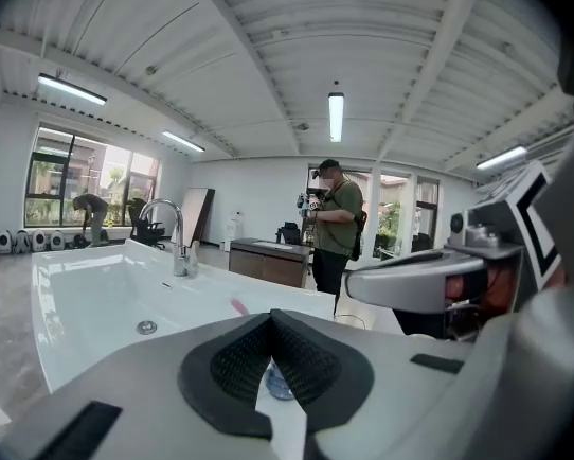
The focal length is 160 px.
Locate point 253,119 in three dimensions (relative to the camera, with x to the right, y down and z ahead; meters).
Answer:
(-0.535, -1.933, 2.421)

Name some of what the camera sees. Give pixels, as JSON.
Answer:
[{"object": "cup", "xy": [277, 382]}]

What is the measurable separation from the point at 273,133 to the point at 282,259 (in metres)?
2.650

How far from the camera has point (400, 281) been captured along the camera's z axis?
92mm

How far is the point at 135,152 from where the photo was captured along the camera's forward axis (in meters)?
2.575

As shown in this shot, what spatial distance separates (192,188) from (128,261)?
440.3cm

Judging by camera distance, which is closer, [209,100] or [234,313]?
[234,313]

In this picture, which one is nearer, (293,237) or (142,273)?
(142,273)

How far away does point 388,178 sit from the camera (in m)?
3.350

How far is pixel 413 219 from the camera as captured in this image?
10.155ft

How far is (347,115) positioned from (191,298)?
2.844 meters

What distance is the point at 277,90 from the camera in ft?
5.668

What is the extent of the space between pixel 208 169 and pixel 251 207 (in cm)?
185.6

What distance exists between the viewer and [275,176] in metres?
3.801

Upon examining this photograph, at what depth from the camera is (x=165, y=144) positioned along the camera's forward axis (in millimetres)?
3245

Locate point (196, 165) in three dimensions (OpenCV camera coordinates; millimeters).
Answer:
(-2706, -1989, 4207)

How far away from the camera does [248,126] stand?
2.656 meters

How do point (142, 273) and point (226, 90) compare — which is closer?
point (142, 273)
